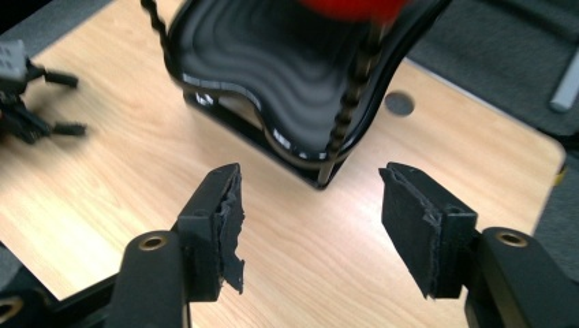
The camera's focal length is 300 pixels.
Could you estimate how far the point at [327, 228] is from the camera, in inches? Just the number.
15.8
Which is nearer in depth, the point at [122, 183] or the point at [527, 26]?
point at [122, 183]
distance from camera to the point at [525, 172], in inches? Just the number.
17.0
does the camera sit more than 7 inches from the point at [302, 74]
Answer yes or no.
yes
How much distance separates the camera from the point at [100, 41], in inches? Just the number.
20.4
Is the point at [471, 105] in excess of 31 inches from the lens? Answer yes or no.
no
